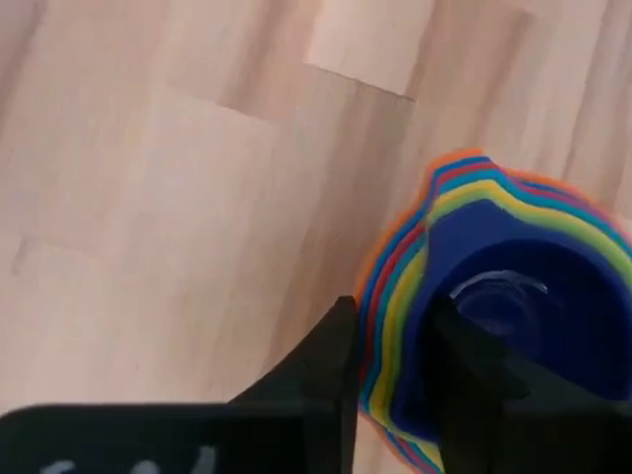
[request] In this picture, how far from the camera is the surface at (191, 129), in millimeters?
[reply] 125 millimeters
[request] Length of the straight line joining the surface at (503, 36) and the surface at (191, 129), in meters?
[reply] 0.098 meters
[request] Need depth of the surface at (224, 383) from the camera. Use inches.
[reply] 5.1 inches
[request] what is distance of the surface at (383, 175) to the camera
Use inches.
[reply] 5.0 inches
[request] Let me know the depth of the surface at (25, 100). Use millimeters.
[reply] 123 millimeters
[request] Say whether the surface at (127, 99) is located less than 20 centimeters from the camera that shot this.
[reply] yes
